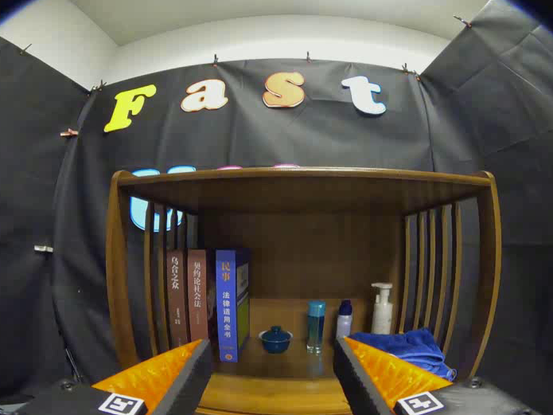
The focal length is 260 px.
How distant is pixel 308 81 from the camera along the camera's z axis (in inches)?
47.96

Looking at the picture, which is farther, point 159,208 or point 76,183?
point 76,183

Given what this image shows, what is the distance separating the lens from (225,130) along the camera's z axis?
1.171 metres

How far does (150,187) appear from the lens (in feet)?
1.173

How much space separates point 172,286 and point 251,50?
1.533 meters

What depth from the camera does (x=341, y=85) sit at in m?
1.203

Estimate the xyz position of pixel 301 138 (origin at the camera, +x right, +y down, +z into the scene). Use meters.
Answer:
(0.115, -0.364, 1.148)

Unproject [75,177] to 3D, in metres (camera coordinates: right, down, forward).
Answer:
(-1.081, -0.233, 1.095)

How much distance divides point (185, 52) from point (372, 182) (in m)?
1.679

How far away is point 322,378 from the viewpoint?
380mm

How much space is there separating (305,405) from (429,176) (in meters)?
0.435

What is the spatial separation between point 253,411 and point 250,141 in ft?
3.698

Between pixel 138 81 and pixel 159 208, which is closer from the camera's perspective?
pixel 159 208

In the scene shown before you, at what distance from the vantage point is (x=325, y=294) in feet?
2.131

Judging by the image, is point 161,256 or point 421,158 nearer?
point 161,256

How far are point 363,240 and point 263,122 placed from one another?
31.92 inches

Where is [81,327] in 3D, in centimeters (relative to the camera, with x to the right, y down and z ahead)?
(-102.1, 66.9, 92.1)

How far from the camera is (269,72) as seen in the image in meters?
1.239

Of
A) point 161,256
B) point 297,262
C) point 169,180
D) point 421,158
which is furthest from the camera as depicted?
point 421,158

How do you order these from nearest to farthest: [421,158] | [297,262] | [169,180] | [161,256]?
[169,180] < [161,256] < [297,262] < [421,158]

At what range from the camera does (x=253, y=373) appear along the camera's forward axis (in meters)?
0.408

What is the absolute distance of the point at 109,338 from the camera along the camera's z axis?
94.0cm

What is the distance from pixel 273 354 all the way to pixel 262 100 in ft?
3.983
